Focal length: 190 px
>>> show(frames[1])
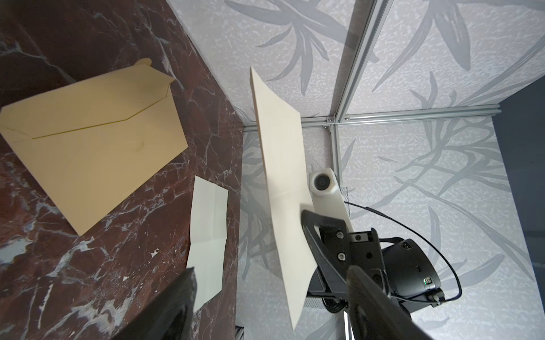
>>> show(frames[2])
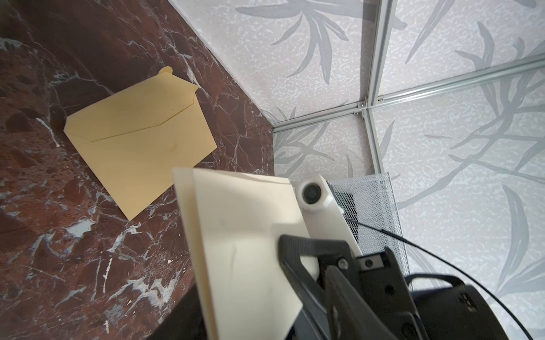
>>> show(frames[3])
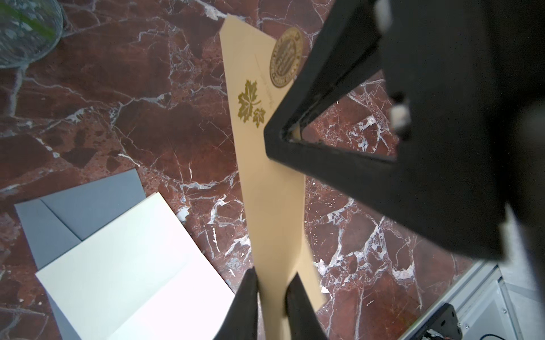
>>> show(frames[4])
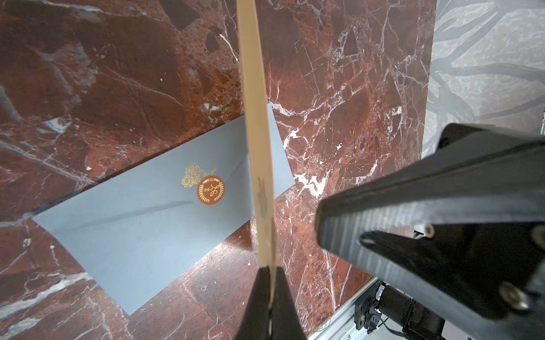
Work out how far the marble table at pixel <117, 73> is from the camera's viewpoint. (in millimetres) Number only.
150
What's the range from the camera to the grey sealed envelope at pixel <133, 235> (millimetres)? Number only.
168
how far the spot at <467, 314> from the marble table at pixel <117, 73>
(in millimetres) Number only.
238
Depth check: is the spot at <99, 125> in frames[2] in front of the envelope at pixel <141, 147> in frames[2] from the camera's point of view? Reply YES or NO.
YES.
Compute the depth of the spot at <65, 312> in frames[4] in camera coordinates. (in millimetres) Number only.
149
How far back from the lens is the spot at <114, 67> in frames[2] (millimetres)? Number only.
244
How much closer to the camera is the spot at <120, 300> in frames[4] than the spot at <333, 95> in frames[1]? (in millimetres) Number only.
499
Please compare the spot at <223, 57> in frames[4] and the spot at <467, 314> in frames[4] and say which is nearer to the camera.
spot at <467, 314> in frames[4]
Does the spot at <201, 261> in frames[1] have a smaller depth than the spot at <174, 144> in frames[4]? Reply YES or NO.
NO.
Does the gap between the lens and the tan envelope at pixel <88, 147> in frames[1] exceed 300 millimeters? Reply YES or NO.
NO.
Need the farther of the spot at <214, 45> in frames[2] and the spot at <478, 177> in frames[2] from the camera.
spot at <478, 177> in frames[2]
